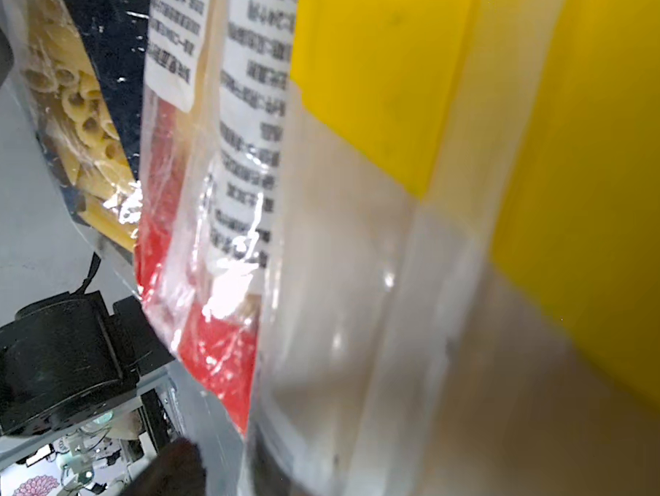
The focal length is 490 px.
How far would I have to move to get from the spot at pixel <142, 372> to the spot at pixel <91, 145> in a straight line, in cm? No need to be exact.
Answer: It comes to 29 centimeters.
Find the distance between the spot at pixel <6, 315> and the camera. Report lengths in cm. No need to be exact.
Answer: About 69 centimeters from the camera.
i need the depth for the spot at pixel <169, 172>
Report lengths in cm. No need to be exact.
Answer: About 13 centimeters.
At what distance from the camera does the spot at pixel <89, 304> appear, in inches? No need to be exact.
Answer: Roughly 17 inches from the viewpoint.
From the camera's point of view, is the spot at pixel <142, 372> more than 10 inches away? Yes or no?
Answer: Yes
